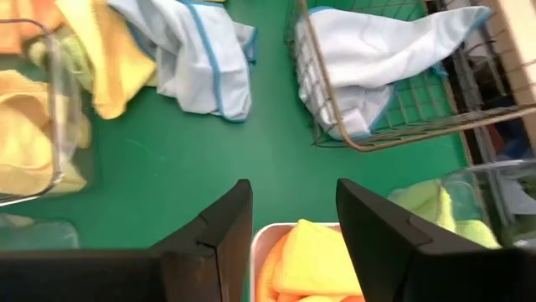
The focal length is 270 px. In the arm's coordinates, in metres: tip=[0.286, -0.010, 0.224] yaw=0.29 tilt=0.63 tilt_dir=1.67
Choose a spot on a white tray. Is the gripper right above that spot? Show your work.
White tray: pixel (261, 232)
Where the gripper would land: (249, 214)
Error right in the picture ≈ 0.006 m
Error up in the picture ≈ -0.019 m
Picture right, in the arm's axes = (cos(yaw), sin(yaw)) = (cos(0.29), sin(0.29)) = (0.958, 0.286)
Picture up, in the arm's axes = (-sin(yaw), cos(yaw)) = (-0.286, 0.958)
Move = error right × picture right + error up × picture up = 0.006 × (0.958, 0.286) + (-0.019) × (-0.286, 0.958) = (0.011, -0.016) m
New position = tip + move = (0.286, -0.010) + (0.011, -0.016) = (0.297, -0.026) m
Length of the move = √(0.011² + (-0.016)²) = 0.019 m
Lined up (within 0.02 m)? 0.019 < 0.02, so yes
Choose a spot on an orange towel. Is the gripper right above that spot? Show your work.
Orange towel: pixel (306, 262)
Where the gripper would land: (249, 214)
Error right in the picture ≈ 0.044 m
Error up in the picture ≈ -0.044 m
Picture right, in the arm's axes = (cos(yaw), sin(yaw)) = (cos(0.29), sin(0.29)) = (0.958, 0.286)
Picture up, in the arm's axes = (-sin(yaw), cos(yaw)) = (-0.286, 0.958)
Move = error right × picture right + error up × picture up = 0.044 × (0.958, 0.286) + (-0.044) × (-0.286, 0.958) = (0.055, -0.030) m
New position = tip + move = (0.286, -0.010) + (0.055, -0.030) = (0.341, -0.040) m
Length of the move = √(0.055² + (-0.030)²) = 0.063 m
Lined up (within 0.02 m)? 0.063 ≥ 0.02, so no
